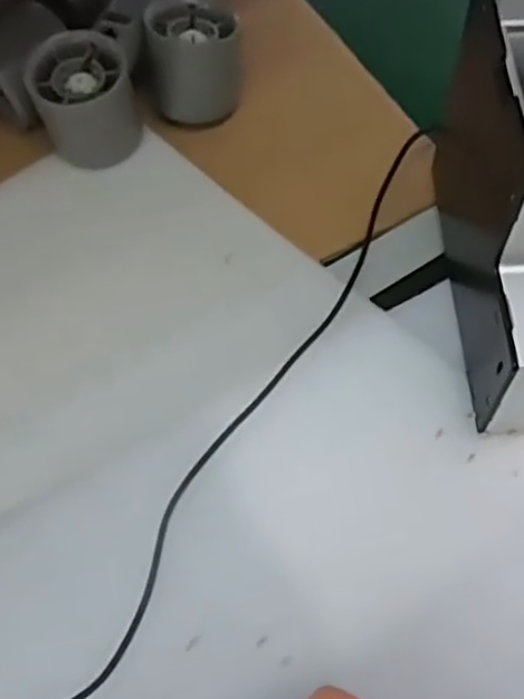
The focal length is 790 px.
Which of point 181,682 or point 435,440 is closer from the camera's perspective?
point 181,682

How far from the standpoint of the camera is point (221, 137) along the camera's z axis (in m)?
0.514

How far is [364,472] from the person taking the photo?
38.9cm

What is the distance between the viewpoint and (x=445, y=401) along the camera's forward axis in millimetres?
411

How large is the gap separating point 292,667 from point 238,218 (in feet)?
0.828

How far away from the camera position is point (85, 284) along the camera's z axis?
1.464ft

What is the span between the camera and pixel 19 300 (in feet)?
1.420

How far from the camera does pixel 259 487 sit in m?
0.387

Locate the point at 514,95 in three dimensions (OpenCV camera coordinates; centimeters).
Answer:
(10.9, -11.0, 34.1)

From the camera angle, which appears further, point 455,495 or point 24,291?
point 24,291

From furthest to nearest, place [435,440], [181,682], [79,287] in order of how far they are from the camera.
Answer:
[79,287]
[435,440]
[181,682]

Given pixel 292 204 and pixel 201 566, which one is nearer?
pixel 201 566

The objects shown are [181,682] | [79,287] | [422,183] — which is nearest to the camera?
[181,682]

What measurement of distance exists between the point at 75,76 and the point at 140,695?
0.336 metres

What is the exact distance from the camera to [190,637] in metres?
0.359

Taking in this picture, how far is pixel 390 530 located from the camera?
1.235 feet

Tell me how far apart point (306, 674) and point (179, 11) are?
0.398 metres

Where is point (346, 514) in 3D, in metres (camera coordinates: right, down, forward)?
(0.042, 0.081, 0.381)

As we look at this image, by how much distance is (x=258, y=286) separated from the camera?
1.487 ft

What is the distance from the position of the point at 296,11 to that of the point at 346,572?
1.267 feet

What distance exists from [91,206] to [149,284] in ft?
0.199

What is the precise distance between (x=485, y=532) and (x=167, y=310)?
20.9 centimetres

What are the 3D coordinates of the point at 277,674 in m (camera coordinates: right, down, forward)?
(0.007, 0.147, 0.350)
